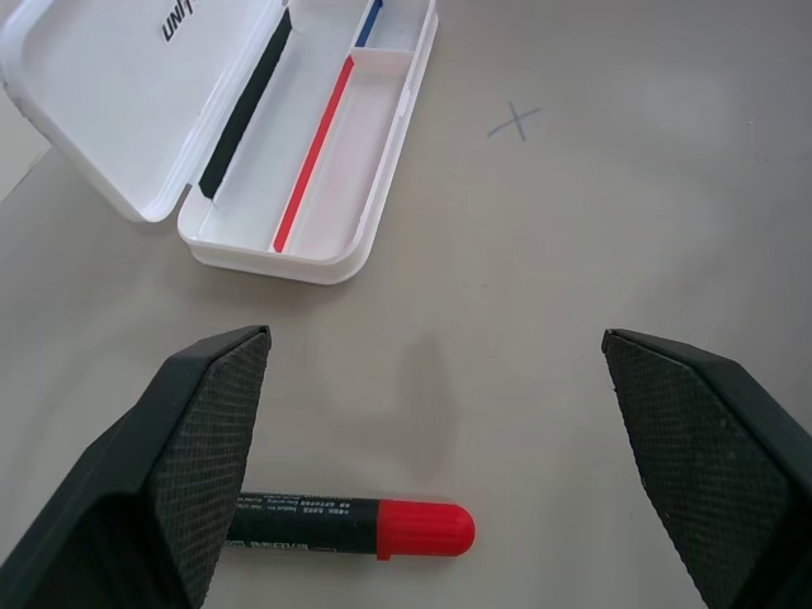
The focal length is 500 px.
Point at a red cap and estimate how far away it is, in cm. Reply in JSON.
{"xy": [412, 529], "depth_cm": 16.5}
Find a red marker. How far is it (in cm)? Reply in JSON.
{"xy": [385, 527], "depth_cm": 16.6}
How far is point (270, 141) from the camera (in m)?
0.266
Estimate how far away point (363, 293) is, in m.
0.218
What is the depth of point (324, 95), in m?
0.277
